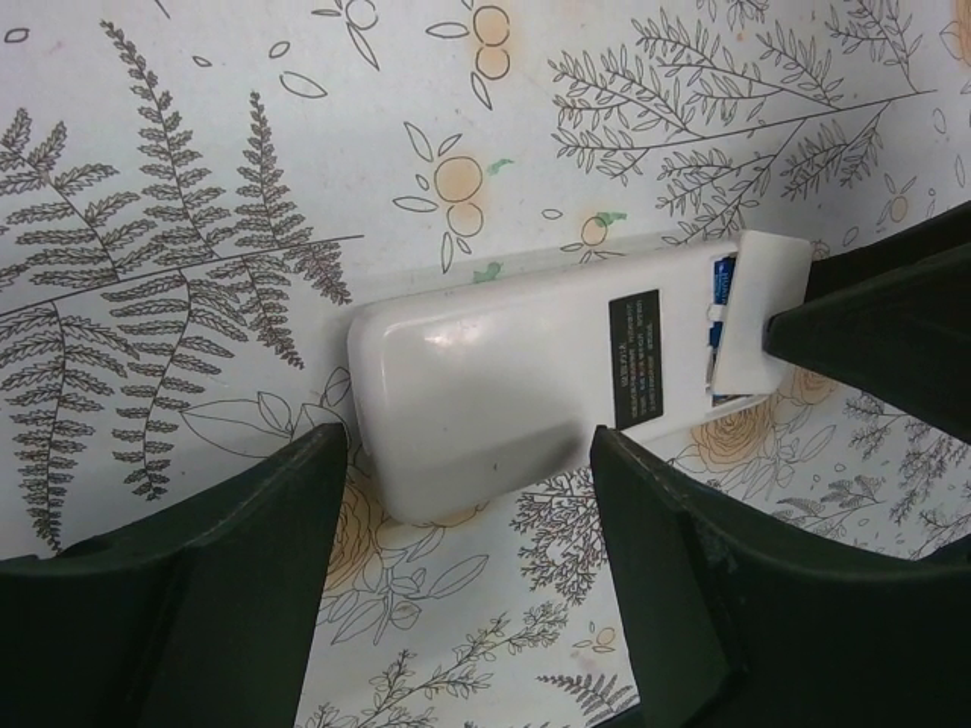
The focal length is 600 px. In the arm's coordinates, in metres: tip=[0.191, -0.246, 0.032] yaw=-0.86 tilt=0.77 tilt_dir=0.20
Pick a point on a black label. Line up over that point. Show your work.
Black label: pixel (634, 314)
Going straight down, the gripper lands at: (468, 441)
Gap right in the image ≈ 0.045 m
Gap up in the image ≈ 0.030 m
Image right, in the arm's axes = (cos(yaw), sin(yaw)) = (cos(-0.86), sin(-0.86)) = (0.652, -0.758)
Image up, in the arm's axes = (-sin(yaw), cos(yaw)) = (0.758, 0.652)
Move = gap right × image right + gap up × image up = 0.045 × (0.652, -0.758) + 0.030 × (0.758, 0.652) = (0.052, -0.015) m
New position = tip + move = (0.191, -0.246) + (0.052, -0.015) = (0.243, -0.261) m
Length of the move = √(0.052² + (-0.015)²) = 0.054 m
Lined up already (within 0.02 m)? 0.054 ≥ 0.02, so no
